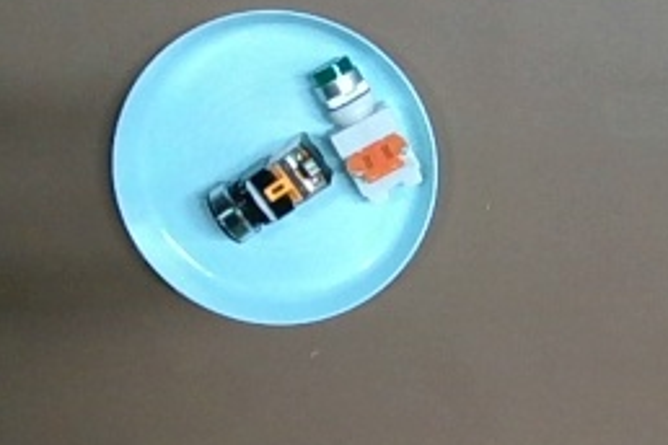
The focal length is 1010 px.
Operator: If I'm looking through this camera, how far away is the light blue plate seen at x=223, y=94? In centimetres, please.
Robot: 57.1 centimetres
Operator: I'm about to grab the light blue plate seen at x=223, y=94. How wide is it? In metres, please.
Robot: 0.185 metres
